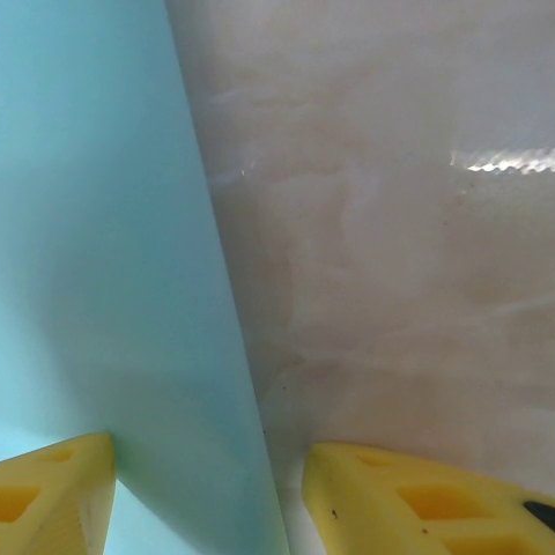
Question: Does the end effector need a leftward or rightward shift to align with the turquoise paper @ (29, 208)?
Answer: Hmm, left.

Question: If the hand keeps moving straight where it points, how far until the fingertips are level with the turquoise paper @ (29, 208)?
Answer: 1.1 centimeters more.

